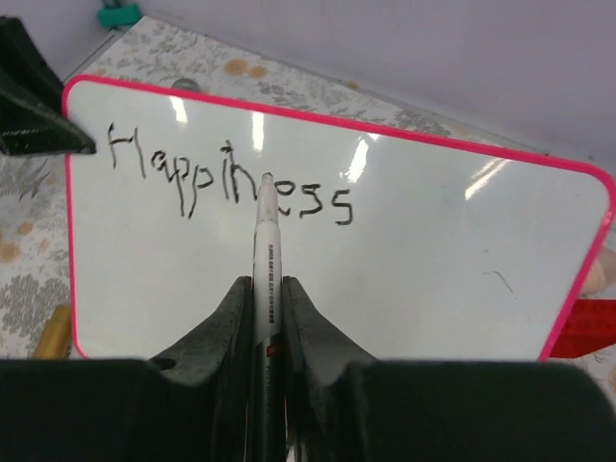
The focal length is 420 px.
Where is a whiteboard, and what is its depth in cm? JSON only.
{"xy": [445, 230], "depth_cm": 28.6}
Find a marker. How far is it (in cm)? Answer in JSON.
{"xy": [267, 427], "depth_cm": 9.4}
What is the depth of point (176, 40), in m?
0.726
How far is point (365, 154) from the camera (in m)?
0.288
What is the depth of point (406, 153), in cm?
27.9
